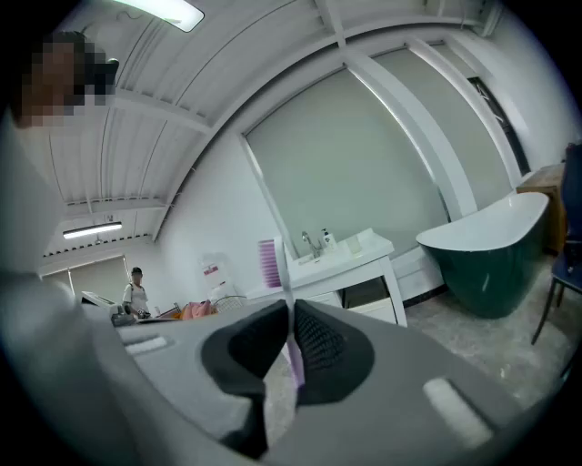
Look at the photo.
Q: Range to the cup seen at (355, 242)? Report lengths in feet.
A: 2.6 ft
Q: Estimate the distance from the camera to the spot at pixel (215, 140). Report lengths in feet.
A: 5.2 ft
Q: Guess how far the spot at pixel (324, 138) is from the lens. Report lengths in feet.
A: 4.0 ft
Q: Which is the more faraway one, the spot at pixel (410, 169) or the spot at pixel (169, 256)?
A: The spot at pixel (169, 256)
Q: What's the camera depth reading for the spot at pixel (212, 139)? Report lengths in feet.
A: 5.3 ft
